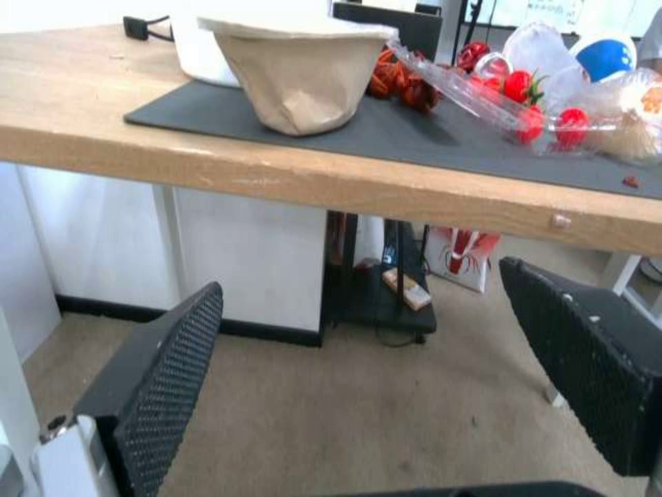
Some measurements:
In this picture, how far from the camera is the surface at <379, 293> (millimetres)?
1241 millimetres
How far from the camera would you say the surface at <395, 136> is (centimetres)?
30.3 centimetres
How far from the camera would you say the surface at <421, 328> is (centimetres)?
114.5 centimetres
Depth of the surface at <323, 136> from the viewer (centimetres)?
28.1 centimetres
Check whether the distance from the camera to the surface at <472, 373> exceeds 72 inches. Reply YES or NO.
NO
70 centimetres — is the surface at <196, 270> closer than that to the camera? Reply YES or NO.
NO
